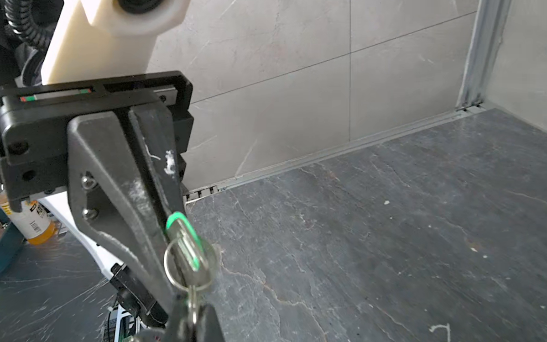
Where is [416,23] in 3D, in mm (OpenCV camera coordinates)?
(285, -294, 716)

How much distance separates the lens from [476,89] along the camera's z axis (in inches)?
32.88

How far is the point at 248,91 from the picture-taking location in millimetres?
677

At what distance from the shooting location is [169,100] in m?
0.164

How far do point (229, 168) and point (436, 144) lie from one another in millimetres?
439

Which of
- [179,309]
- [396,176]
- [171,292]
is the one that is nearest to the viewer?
[179,309]

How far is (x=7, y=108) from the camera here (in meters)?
0.101

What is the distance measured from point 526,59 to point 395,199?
384 millimetres

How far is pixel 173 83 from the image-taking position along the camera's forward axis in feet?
0.541

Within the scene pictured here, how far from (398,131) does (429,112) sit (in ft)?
0.437

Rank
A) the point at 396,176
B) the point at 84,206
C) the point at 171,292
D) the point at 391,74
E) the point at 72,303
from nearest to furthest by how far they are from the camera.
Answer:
the point at 171,292, the point at 84,206, the point at 72,303, the point at 396,176, the point at 391,74

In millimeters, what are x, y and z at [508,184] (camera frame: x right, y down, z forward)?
(378, 15, 639)

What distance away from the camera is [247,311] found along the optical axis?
0.503 m

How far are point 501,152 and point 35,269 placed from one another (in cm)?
95.8

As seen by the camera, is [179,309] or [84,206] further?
[84,206]

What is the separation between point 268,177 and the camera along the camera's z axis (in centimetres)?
71.4

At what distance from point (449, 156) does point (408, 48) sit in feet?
0.761

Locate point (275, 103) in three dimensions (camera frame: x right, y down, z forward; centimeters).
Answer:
(-0.3, -14.5, 71.4)

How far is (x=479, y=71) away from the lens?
811 millimetres

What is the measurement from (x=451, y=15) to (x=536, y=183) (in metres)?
0.339

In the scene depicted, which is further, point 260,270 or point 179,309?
point 260,270

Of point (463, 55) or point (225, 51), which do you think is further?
point (463, 55)

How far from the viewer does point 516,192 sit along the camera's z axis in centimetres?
62.5
